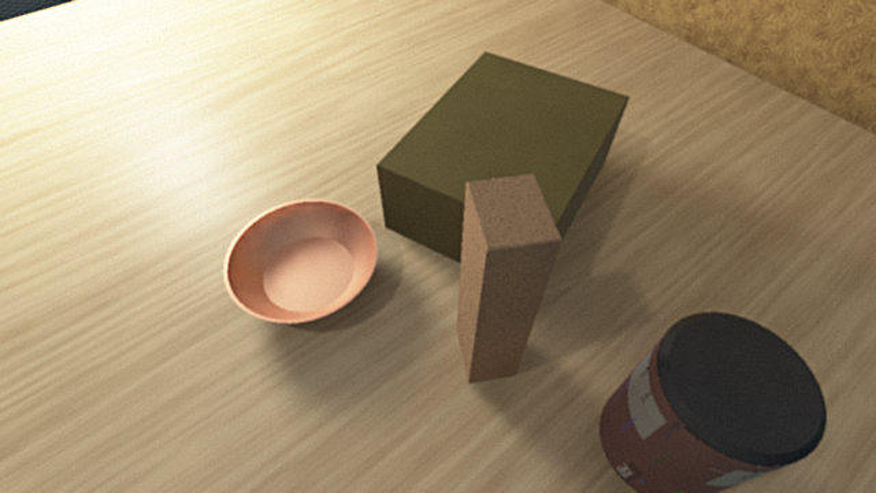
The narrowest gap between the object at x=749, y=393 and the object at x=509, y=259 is 60 millimeters.
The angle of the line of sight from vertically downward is 37°.
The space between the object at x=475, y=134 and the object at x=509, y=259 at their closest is 32 millimeters.
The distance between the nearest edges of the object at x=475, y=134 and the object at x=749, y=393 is 90 millimeters.
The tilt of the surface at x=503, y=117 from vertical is 90°.
